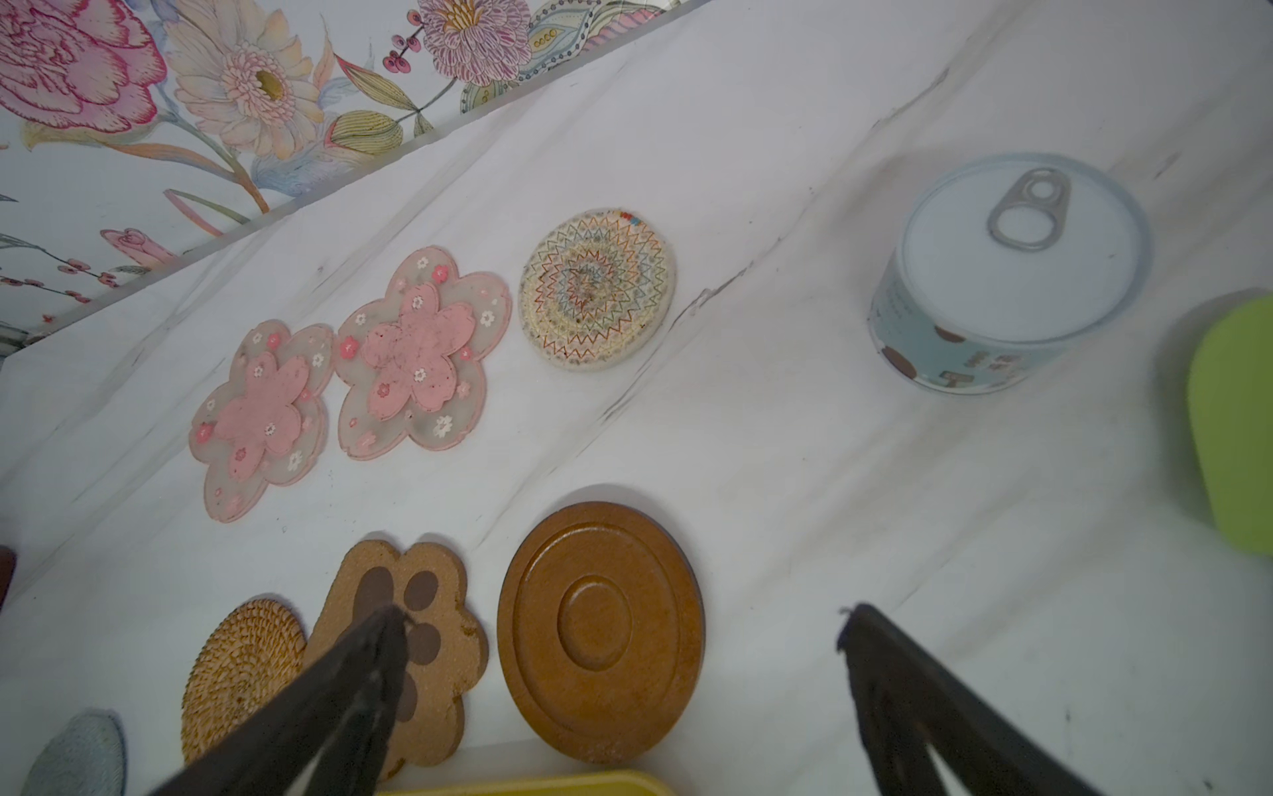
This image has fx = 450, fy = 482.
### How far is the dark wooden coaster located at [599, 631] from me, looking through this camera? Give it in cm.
Approximately 22 cm.

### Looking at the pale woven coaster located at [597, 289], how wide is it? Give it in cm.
Around 10 cm, I'd say.

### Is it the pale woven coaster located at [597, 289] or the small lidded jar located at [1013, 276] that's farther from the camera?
The pale woven coaster lies farther out.

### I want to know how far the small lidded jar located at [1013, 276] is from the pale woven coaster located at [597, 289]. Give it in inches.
About 8 in apart.

